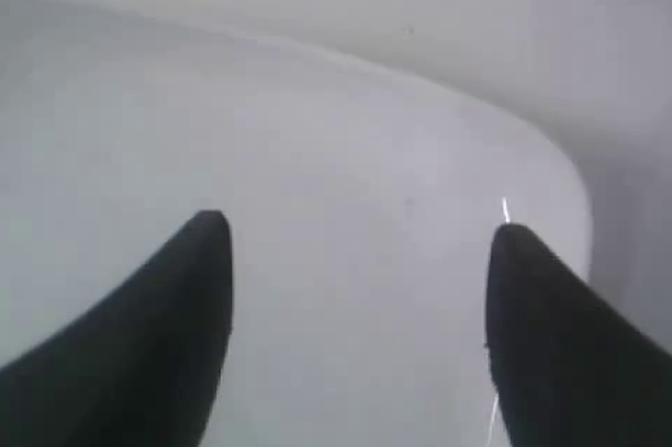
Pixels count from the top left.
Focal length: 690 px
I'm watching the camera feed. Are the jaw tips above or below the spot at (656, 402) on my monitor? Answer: above
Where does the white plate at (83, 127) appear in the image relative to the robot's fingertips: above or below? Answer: above
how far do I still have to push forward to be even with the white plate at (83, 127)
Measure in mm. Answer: 107 mm
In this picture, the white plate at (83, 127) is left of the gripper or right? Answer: left
